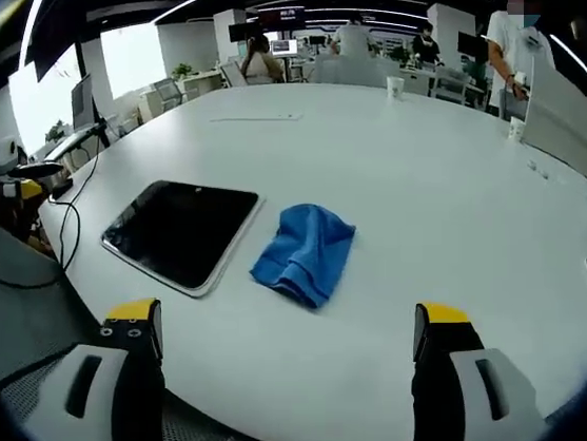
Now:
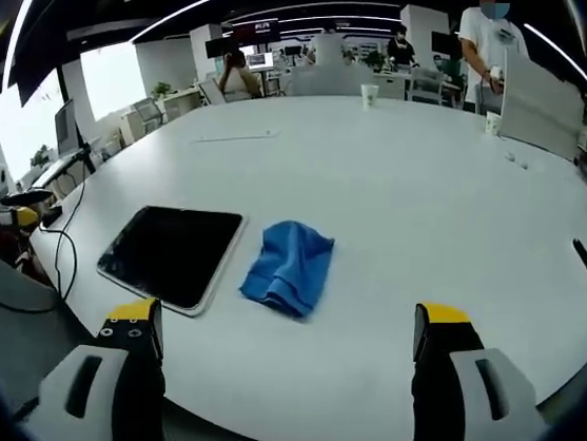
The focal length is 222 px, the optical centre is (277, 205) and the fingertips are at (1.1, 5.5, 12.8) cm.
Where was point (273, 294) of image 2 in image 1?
[286, 280]
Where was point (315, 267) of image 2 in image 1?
[334, 254]
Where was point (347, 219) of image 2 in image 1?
[368, 208]
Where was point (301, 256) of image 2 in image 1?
[320, 242]
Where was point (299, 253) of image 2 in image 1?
[318, 238]
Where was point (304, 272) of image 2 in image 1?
[322, 259]
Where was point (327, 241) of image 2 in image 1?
[348, 227]
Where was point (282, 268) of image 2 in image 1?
[299, 253]
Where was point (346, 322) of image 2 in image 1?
[361, 316]
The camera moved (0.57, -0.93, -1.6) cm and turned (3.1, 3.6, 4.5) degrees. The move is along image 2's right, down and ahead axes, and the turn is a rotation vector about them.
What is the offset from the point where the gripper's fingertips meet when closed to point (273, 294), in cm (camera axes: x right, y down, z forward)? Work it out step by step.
Same point in image 1: (286, 280)
Lens distortion: small
Without the rotation = (286, 280) rotated by (-3.1, -3.6, -4.5) degrees = (279, 293)
Disparity in x = 279 - 273 = 6 px, too small to triangulate
Depth ≈ 19.0 cm
Right of the camera ≈ -0.4 cm
Down from the camera ≈ 8.1 cm
Offset = (right, down, depth) - fingertips = (-0.4, 8.1, 19.0) - (1.1, 5.5, 12.8) = (-1.5, 2.6, 6.2) cm
Between the fingers? no
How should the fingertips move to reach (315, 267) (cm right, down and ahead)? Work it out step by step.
Same point in image 1: (334, 254)
Lens distortion: small
Without the rotation = (334, 254) rotated by (-3.1, -3.6, -4.5) degrees = (324, 262)
Disparity in x = 324 - 315 = 9 px, too small to triangulate
Depth ≈ 22.9 cm
Right of the camera ≈ 4.1 cm
Down from the camera ≈ 6.7 cm
Offset = (right, down, depth) - fingertips = (4.1, 6.7, 22.9) - (1.1, 5.5, 12.8) = (3.0, 1.2, 10.1) cm
Between the fingers? no
